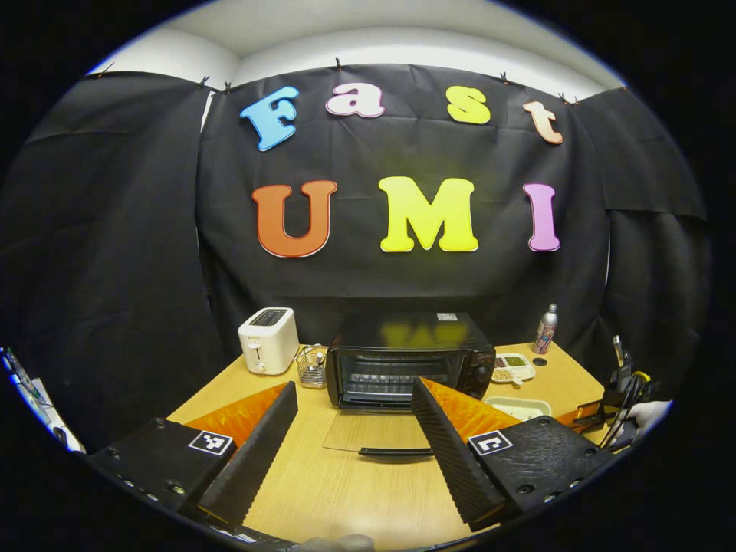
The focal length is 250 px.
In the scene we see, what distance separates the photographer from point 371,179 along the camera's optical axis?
2.514 ft

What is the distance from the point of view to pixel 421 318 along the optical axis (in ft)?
1.808

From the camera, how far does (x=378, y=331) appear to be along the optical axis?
1.597 feet

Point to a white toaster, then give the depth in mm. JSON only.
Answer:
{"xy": [267, 339], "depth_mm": 543}

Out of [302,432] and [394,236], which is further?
[394,236]

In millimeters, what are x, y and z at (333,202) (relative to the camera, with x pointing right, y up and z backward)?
(-115, 282, -782)

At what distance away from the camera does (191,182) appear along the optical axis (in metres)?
0.666

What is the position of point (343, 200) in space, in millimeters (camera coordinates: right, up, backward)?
(-79, 287, -779)

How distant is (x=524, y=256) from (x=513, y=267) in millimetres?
67

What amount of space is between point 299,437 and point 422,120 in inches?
43.50

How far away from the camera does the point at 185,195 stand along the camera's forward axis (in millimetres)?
652

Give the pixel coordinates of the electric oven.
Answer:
(407, 359)

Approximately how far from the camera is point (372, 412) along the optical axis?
447 millimetres

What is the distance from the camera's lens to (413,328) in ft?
1.630

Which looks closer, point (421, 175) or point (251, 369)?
point (251, 369)

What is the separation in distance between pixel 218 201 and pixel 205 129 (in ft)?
1.380

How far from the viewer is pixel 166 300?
1.987ft

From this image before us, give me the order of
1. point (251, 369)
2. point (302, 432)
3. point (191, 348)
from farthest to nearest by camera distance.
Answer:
1. point (191, 348)
2. point (251, 369)
3. point (302, 432)

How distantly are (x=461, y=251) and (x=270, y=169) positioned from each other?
0.752 meters

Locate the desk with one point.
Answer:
[346, 491]
